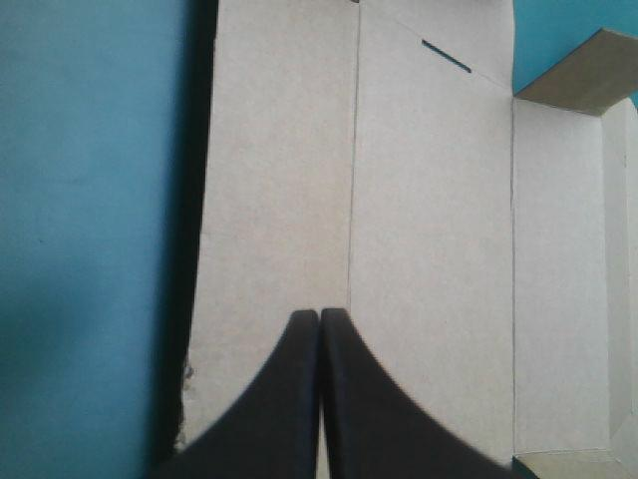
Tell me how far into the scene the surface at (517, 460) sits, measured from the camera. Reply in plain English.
The distance from the camera to the surface at (517, 460) is 14.5 inches.
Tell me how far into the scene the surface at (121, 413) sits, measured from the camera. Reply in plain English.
The distance from the camera to the surface at (121, 413) is 7.5 inches.
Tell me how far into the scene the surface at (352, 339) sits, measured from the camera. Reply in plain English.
The distance from the camera to the surface at (352, 339) is 3.9 inches.
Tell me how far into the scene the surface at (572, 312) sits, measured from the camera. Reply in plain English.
The distance from the camera to the surface at (572, 312) is 17.3 inches.
